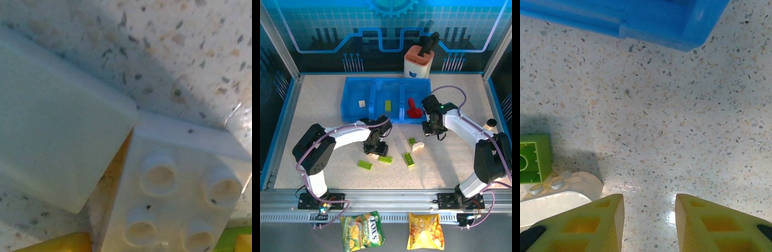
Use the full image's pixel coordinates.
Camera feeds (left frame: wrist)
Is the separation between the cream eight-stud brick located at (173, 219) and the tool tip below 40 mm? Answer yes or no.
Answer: Yes
